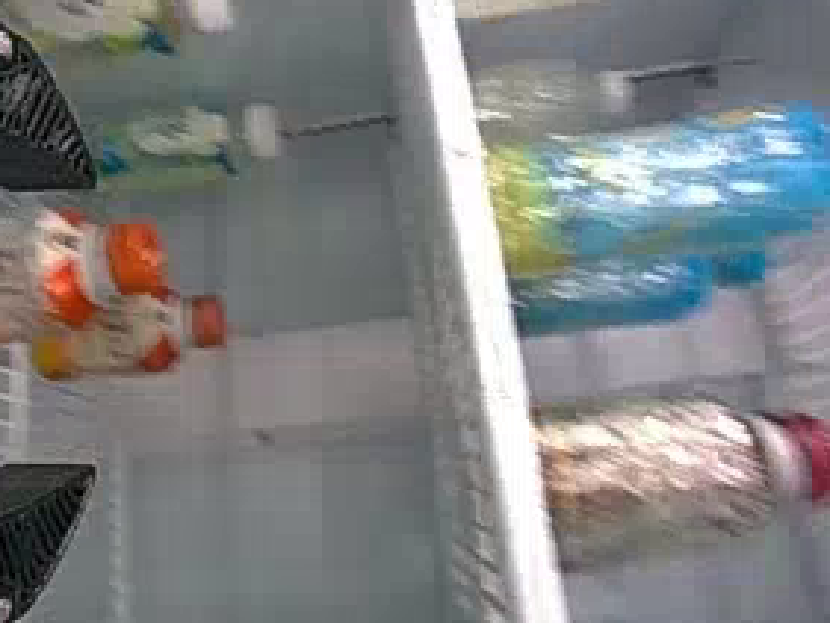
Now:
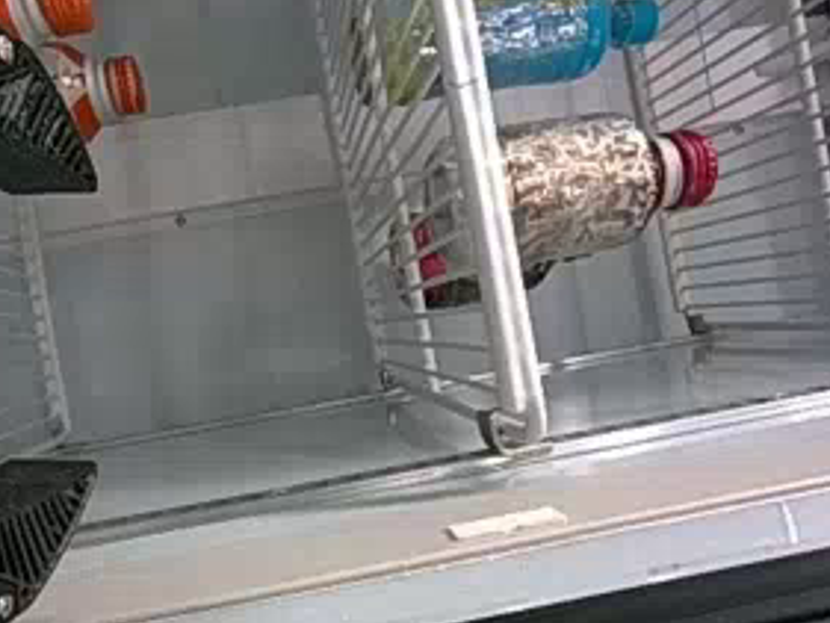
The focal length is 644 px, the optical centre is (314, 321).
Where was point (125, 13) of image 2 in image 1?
[231, 240]
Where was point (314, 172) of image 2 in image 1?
[400, 395]
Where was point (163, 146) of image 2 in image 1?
[252, 363]
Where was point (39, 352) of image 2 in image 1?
[111, 566]
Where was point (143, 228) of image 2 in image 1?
[224, 443]
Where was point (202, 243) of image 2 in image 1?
[281, 462]
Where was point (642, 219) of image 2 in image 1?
[745, 526]
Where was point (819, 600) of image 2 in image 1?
out of view
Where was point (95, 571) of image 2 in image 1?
out of view
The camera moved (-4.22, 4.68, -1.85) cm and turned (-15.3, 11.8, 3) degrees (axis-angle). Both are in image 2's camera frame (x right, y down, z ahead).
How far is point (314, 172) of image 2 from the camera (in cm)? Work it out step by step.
Same point in image 1: (400, 395)
Lens distortion: small
Corrected for the turn = (400, 395) rotated by (15.3, -11.8, -3) degrees = (265, 220)
Parallax in x = 265 - 314 = -49 px
Pixels from centre = 265 - 314 = -49 px
Depth = (focal length * move right - pixels from centre * move ahead) / parallax = (644 * (-4.22) - (-49) * (-1.85)) / (-49) = (-2717.68 - 90.65) / (-49) = -2808.33 / (-49) = 57.3 cm
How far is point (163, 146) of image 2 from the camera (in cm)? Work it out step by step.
Same point in image 1: (252, 363)
Lens distortion: small
Corrected for the turn = (252, 363) rotated by (15.3, -11.8, -3) degrees = (108, 194)
Parallax in x = 108 - 163 = -55 px
Pixels from centre = 108 - 314 = -206 px
Depth = (focal length * move right - pixels from centre * move ahead) / parallax = (644 * (-4.22) - (-206) * (-1.85)) / (-55) = (-2717.68 - 381.1) / (-55) = -3098.78 / (-55) = 56.3 cm
